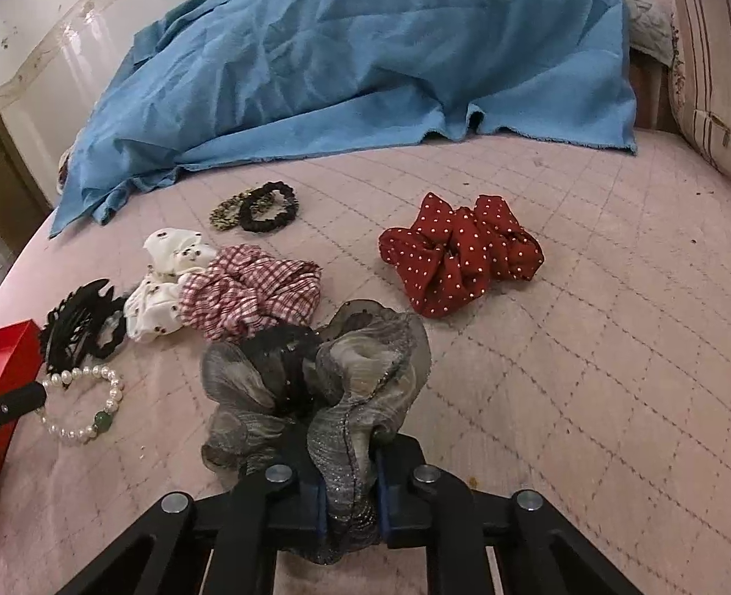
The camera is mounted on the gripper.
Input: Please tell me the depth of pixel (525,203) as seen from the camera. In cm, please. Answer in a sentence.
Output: From where the picture was taken, pixel (525,203) is about 23.4 centimeters away.
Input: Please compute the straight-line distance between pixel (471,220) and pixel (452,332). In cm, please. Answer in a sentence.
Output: The distance separating pixel (471,220) and pixel (452,332) is roughly 6.0 centimeters.
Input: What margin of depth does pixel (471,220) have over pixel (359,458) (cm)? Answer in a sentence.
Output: Compared with pixel (359,458), pixel (471,220) is farther from the lens by 9.1 centimeters.
